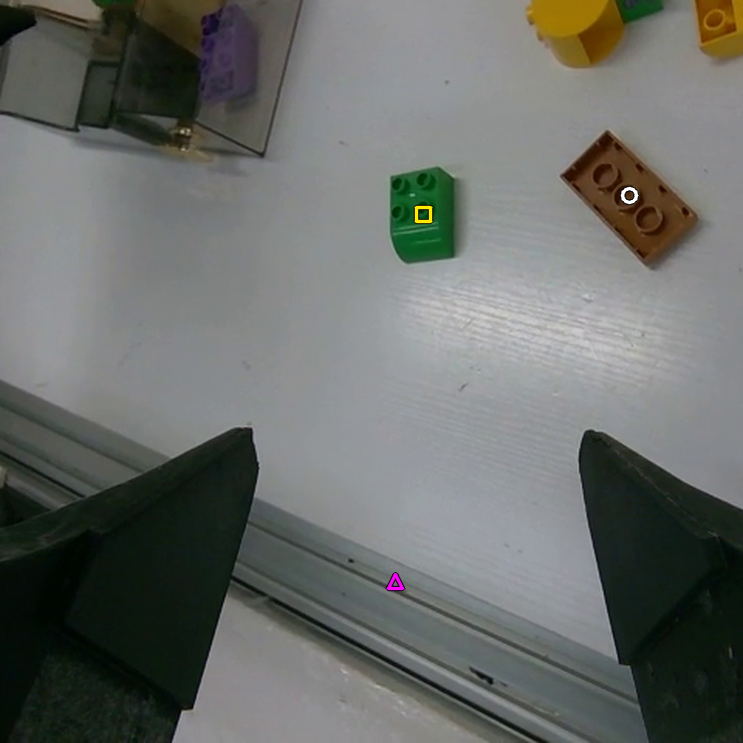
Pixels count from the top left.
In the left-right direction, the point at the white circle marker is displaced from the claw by 97 mm to the right.
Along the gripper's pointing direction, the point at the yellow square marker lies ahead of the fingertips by 194 mm.
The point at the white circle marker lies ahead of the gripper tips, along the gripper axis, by 174 mm.
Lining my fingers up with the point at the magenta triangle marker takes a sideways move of 20 mm to the left.
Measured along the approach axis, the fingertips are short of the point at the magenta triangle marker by 53 mm.
